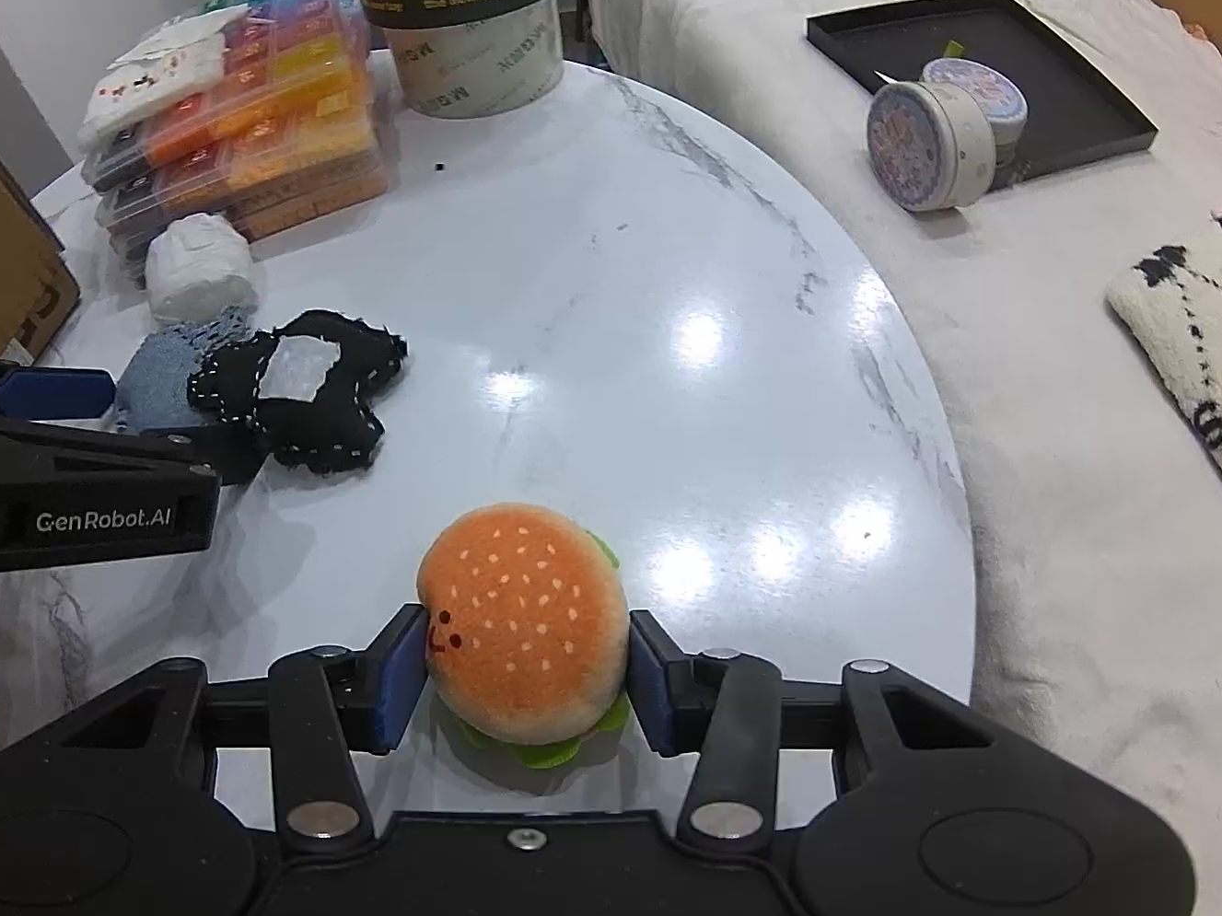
Is the table at column 692, row 237 farther from the camera than the burger plush at column 522, row 619, or is it the other way around? Tell me briefly. -> The table is the more distant one.
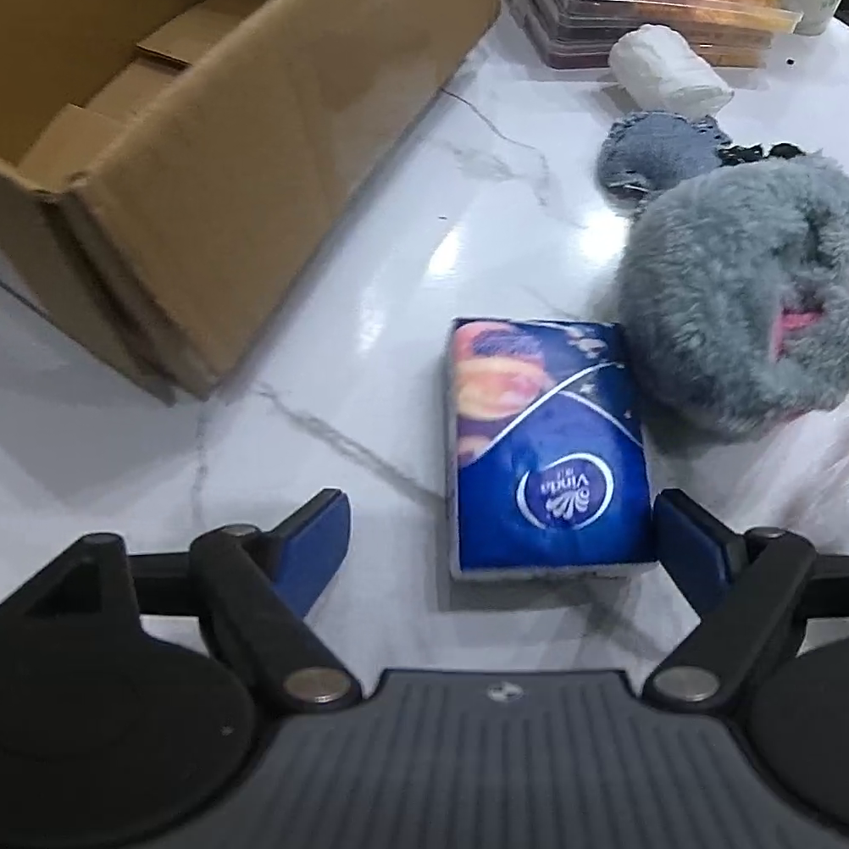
Is the blue tissue pack at column 548, row 453 farther from the camera than the white roll at column 667, row 68, or is it the other way around? Tell me briefly. -> The white roll is the more distant one.
